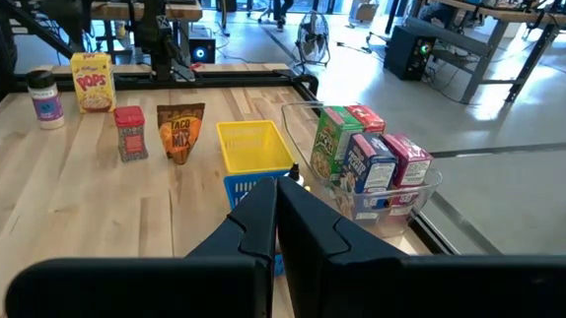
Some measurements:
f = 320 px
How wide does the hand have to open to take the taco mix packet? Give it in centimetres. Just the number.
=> 6.8
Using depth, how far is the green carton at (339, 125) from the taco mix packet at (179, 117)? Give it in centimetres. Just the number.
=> 26.2
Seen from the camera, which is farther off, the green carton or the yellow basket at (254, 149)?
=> yellow basket
